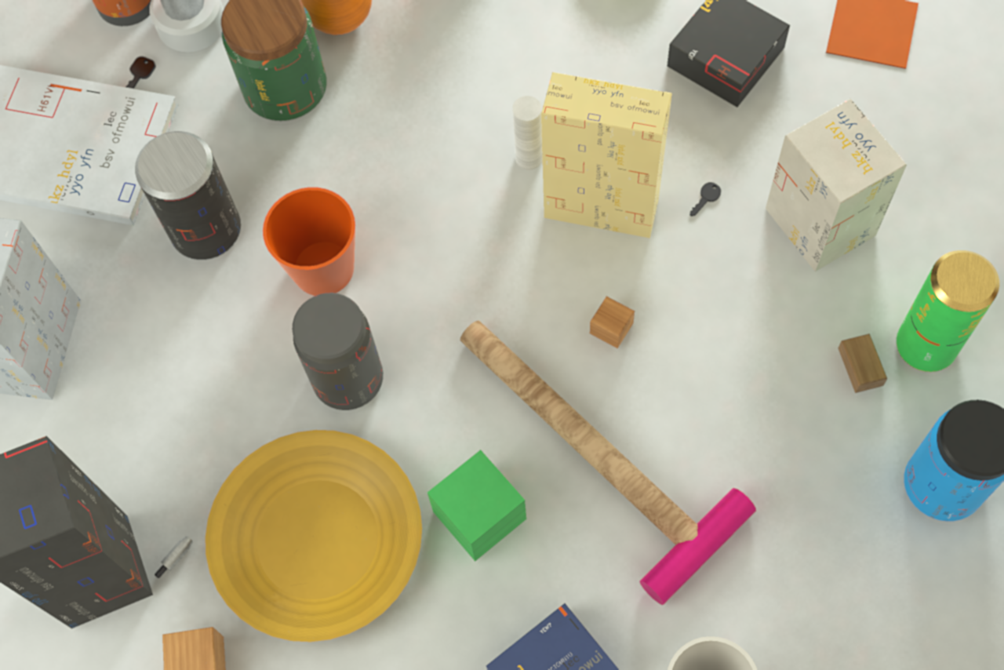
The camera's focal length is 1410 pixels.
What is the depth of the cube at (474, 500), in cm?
118.9
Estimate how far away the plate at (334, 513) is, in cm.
112.9
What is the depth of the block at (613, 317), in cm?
120.9
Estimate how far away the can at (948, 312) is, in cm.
111.5
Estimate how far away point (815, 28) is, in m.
1.358
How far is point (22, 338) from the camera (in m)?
1.161
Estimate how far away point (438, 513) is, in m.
1.161
